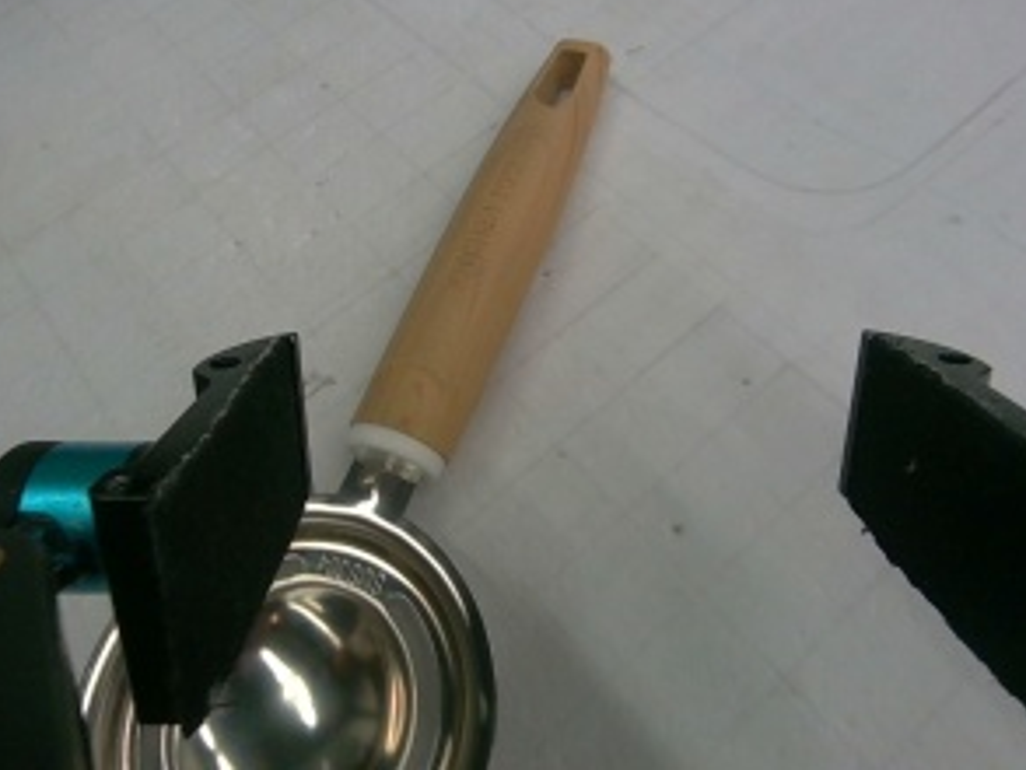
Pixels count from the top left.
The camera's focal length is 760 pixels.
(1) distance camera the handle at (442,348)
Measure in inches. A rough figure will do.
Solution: Around 6 in
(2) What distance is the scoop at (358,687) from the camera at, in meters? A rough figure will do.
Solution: Around 0.13 m
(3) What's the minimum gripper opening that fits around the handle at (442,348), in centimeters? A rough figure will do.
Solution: Around 2 cm
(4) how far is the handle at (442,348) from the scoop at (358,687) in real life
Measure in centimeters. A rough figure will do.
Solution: Around 6 cm
